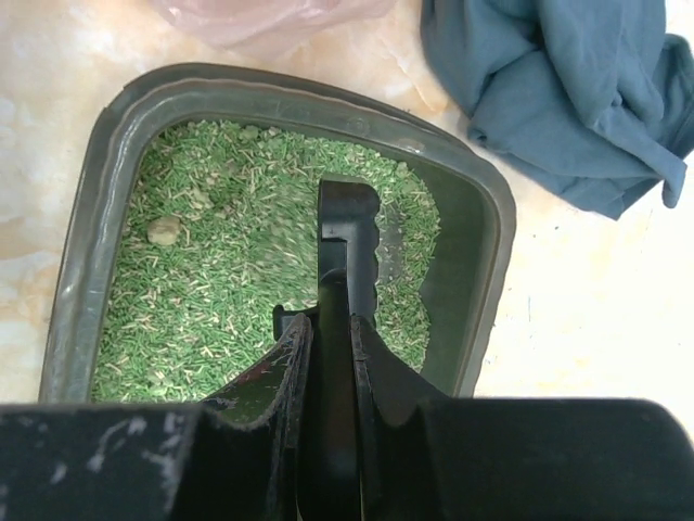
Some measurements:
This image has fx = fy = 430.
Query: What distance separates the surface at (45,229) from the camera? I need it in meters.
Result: 0.276
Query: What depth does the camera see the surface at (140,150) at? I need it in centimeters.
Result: 18.8
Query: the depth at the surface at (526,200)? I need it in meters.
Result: 0.375
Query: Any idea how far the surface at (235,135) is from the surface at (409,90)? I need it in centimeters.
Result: 14.1
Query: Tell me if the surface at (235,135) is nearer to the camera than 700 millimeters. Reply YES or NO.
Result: YES.
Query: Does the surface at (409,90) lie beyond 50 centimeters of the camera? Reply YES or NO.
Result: NO.
